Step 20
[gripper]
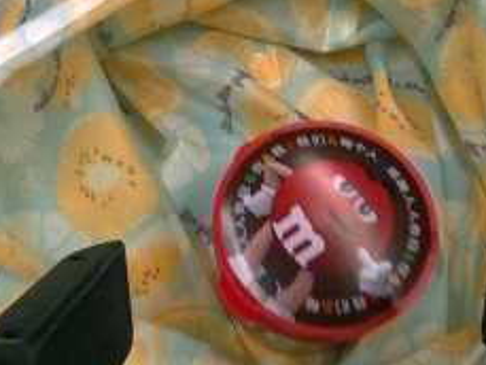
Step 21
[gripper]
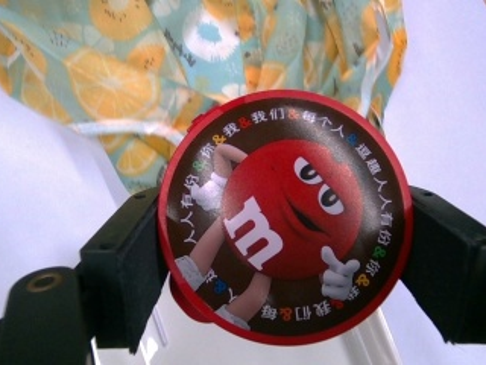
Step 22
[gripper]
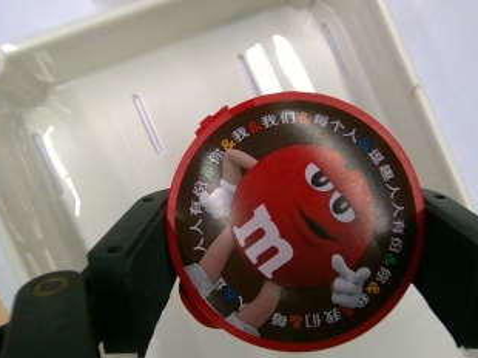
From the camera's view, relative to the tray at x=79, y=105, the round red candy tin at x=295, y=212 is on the right.
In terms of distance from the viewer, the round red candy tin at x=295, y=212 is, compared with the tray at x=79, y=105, closer.
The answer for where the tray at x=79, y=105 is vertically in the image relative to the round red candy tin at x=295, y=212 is up.
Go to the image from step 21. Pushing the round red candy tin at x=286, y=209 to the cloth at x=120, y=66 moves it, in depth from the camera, farther
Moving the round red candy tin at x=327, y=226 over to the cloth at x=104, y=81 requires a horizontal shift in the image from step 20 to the left.
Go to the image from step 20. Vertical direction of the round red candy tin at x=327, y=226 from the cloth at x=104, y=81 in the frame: down
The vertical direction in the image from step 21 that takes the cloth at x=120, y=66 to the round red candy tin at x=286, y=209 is down.
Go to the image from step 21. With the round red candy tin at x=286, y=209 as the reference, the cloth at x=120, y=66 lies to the left in the picture.
